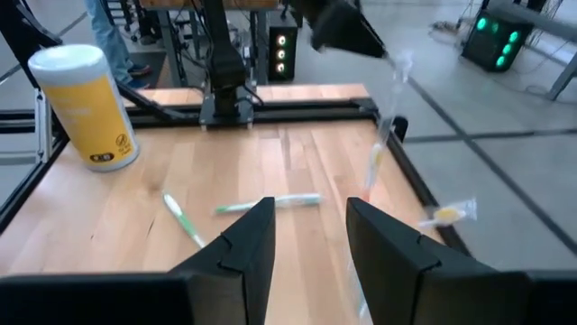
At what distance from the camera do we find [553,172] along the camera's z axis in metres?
1.911

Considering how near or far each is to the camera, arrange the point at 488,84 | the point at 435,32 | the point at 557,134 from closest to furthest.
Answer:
the point at 557,134 < the point at 488,84 < the point at 435,32

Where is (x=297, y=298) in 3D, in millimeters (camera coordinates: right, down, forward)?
(15, 190, 403)

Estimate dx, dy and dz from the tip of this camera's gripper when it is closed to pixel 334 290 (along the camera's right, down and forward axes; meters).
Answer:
(0.056, 0.165, 0.305)

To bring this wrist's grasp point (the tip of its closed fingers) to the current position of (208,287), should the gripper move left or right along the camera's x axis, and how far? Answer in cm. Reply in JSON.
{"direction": "left", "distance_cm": 2.0}

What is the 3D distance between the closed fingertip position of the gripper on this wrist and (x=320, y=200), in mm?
435

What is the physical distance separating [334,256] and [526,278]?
1.440ft

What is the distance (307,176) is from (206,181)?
0.653 ft

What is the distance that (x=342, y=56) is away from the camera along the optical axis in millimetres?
3215

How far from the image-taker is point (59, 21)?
3580 mm

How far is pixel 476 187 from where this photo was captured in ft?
5.861

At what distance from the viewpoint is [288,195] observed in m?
0.543

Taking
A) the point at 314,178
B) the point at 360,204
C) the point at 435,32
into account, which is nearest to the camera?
the point at 360,204

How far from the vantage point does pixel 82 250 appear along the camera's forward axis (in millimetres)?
446

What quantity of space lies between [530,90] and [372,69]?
1.491m

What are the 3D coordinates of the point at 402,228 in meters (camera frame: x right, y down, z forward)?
(0.031, 0.018, 0.079)

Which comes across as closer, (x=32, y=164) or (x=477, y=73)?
(x=32, y=164)

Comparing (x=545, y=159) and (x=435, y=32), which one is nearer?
(x=545, y=159)

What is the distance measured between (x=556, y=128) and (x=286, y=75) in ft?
7.343

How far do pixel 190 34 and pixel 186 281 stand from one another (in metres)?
3.506

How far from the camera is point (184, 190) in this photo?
21.43 inches

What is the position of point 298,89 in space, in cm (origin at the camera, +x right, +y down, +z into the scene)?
(3.4, -20.4, 84.5)

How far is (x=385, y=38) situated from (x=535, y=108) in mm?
1861

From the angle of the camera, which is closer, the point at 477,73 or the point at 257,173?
the point at 257,173

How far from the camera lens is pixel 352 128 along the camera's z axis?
71.5cm

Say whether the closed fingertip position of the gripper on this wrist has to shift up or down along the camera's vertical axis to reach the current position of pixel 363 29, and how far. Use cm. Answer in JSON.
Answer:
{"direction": "up", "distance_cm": 17.5}

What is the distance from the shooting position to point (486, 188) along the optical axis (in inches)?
70.19
